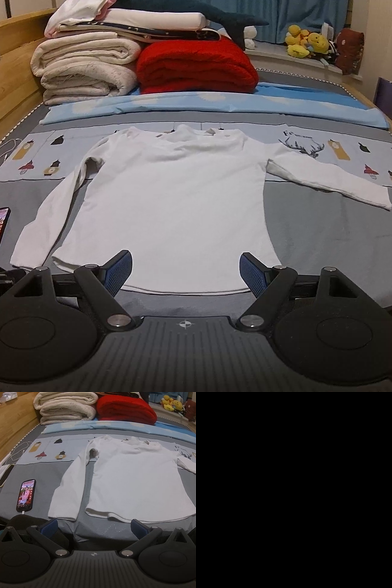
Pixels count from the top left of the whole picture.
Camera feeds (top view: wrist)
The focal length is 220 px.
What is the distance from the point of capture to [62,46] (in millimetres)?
819

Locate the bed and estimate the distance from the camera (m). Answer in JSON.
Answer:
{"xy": [324, 241], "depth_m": 0.443}

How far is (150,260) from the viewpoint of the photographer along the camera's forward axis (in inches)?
16.23

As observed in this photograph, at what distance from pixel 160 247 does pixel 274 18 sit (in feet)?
7.311

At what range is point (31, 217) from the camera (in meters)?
0.484

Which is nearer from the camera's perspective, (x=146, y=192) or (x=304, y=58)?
(x=146, y=192)

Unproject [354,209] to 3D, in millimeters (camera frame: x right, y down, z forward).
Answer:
(438, 34, 511)

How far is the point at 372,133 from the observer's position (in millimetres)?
840

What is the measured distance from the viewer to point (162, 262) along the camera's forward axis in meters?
0.410

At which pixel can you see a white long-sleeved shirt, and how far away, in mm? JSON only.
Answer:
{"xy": [170, 205], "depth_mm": 509}

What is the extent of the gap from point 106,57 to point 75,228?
877mm

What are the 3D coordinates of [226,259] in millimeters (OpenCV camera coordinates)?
(59, 121, 415)

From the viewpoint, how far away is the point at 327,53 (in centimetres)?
125.1

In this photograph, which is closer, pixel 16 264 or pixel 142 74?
pixel 16 264

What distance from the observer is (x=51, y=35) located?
778 mm

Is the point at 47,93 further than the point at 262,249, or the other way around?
the point at 47,93

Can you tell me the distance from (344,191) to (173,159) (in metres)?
0.504

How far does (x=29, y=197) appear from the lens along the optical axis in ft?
1.750

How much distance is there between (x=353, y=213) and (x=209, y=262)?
42.1 cm
